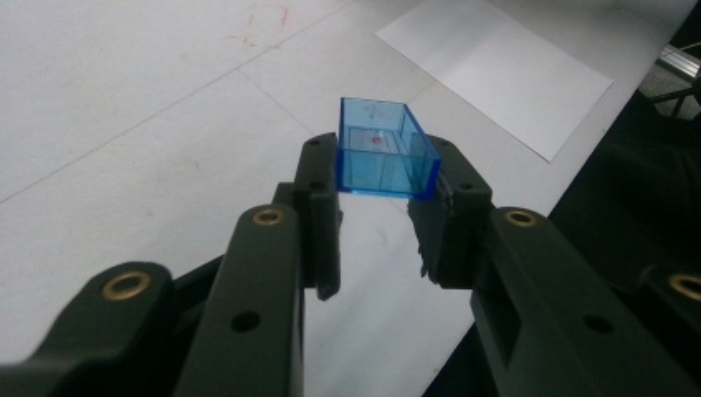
Query: Estimate the true distance between point <50, 265> and point <381, 366>.
Result: Around 15.4 cm.
Query: How far is point <273, 124> from where the picture was taken?
Result: Around 21.0 cm.
Query: Which has the larger distance to the camera, point <210, 70> or point <184, 225>?
Result: Point <210, 70>.
Query: Estimate the distance between the camera and point <457, 86>.
Result: Around 24.3 cm.
Query: Depth estimate for point <381, 366>, please.
Result: Around 15.8 cm.
